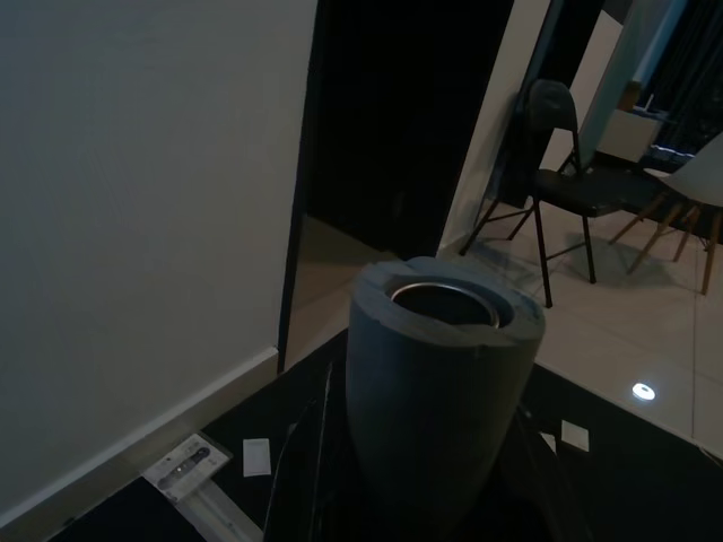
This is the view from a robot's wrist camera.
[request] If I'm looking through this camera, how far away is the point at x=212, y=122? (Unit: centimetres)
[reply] Maybe 58.7 centimetres.
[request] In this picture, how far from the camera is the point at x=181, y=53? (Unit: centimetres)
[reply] Close to 50.9 centimetres.
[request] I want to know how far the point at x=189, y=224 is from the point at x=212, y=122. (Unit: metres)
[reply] My estimate is 0.144 metres.
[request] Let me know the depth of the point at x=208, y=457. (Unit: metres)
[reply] Close to 0.799 metres.
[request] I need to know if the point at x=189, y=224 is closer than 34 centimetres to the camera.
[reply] Nope.
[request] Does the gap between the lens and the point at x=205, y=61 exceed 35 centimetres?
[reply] Yep.
